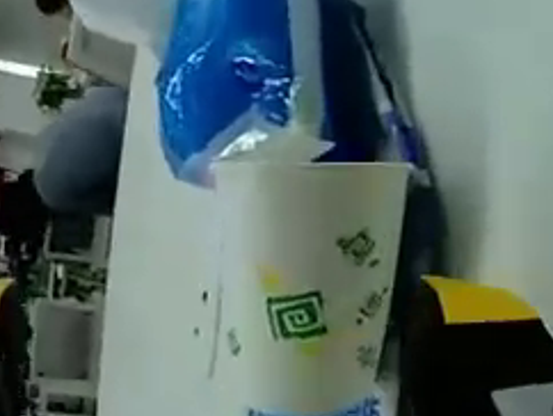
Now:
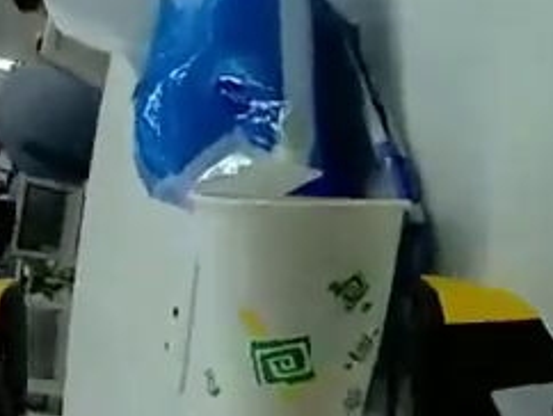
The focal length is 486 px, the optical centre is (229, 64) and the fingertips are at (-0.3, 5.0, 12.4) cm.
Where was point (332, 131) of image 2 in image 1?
[341, 103]
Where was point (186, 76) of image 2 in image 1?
[203, 59]
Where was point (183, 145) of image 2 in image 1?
[204, 124]
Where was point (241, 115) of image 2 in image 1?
[255, 93]
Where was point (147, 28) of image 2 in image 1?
[166, 19]
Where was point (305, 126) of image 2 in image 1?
[315, 101]
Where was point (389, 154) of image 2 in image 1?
[395, 123]
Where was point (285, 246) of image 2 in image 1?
[296, 205]
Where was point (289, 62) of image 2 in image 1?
[298, 42]
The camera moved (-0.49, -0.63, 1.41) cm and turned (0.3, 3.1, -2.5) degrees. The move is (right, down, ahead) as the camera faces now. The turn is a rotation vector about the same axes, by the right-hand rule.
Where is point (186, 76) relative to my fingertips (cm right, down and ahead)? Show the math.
Match in image 1: (203, 59)
Lens distortion: small
Without the rotation = (203, 59) rotated by (-0.3, -3.1, 2.5) degrees = (177, 60)
Disparity in y = 60 - 76 = -16 px
Pixels from centre = 60 - 64 = -4 px
Depth = (focal length * move down - pixels from centre * move ahead) / disparity = (486 * (-0.63) - (-4) * 1.41) / (-16) = (-306.18 - (-5.64)) / (-16) = -300.54 / (-16) = 18.8 cm
Right of the camera = (x - centre x) * depth / focal length = (186 - 229) * 18.8 / 486 = -1.7 cm
Down from the camera = (y - centre y) * depth / focal length = (76 - 64) * 18.8 / 486 = 0.5 cm
From the fingertips = (right, down, depth) - fingertips = (-1.7, 0.5, 18.8) - (-0.3, 5.0, 12.4) = (-1.4, -4.5, 6.4) cm
Would closing now pinch that exact spot? no
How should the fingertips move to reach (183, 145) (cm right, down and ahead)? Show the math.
Match in image 1: (204, 124)
Lens distortion: small
Without the rotation = (204, 124) rotated by (-0.3, -3.1, 2.5) degrees = (175, 125)
Disparity in y = 125 - 145 = -20 px
Pixels from centre = 125 - 64 = 61 px
Depth = (focal length * move down - pixels from centre * move ahead) / disparity = (486 * (-0.63) - 61 * 1.41) / (-20) = (-306.18 - 86.01) / (-20) = -392.19 / (-20) = 19.6 cm
Right of the camera = (x - centre x) * depth / focal length = (183 - 229) * 19.6 / 486 = -1.9 cm
Down from the camera = (y - centre y) * depth / focal length = (145 - 64) * 19.6 / 486 = 3.3 cm
From the fingertips = (right, down, depth) - fingertips = (-1.9, 3.3, 19.6) - (-0.3, 5.0, 12.4) = (-1.6, -1.7, 7.2) cm
Would closing now pinch that exact spot? no
